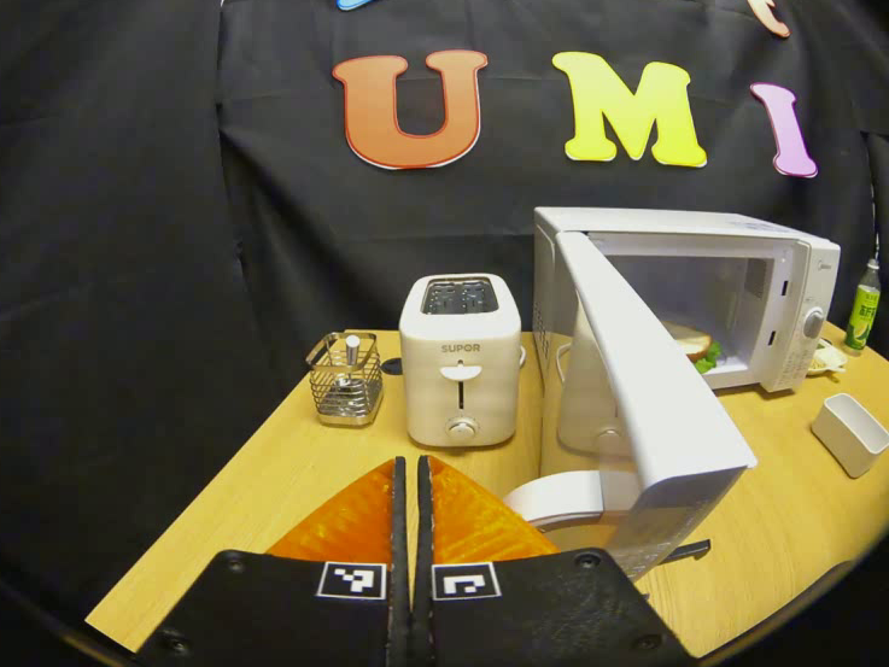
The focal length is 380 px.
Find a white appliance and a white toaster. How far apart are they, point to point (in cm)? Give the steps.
White appliance: at (615, 290), depth ~ 20.0 cm
White toaster: at (460, 323), depth ~ 37.3 cm
Offset across the image ~ 8.1 cm
Depth offset = 37.3 - 20.0 = 17.3 cm
Straight-line distance = sqrt(offset across the image**2 + depth offset**2) = sqrt(8.1**2 + 17.3**2) = 19.1 cm
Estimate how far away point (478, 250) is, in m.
0.778
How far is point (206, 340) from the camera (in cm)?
69.1
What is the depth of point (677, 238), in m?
0.350
